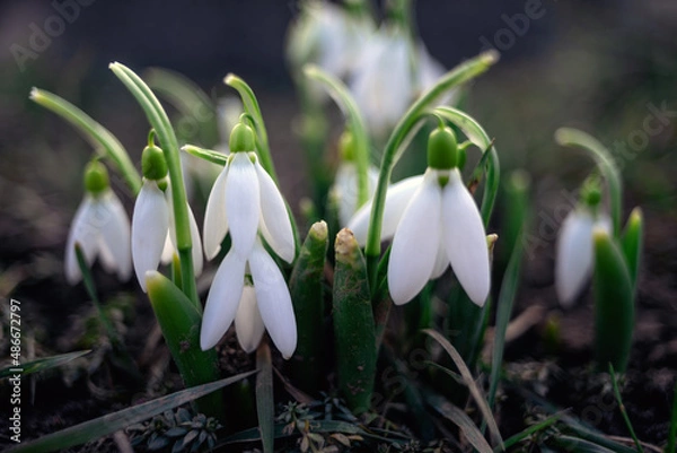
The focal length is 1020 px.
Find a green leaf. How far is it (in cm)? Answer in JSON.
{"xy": [353, 325], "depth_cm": 18.5}
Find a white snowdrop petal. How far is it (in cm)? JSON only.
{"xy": [465, 240], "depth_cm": 17.4}
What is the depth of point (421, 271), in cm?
17.6
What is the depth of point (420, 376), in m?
0.21
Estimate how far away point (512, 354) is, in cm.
24.1
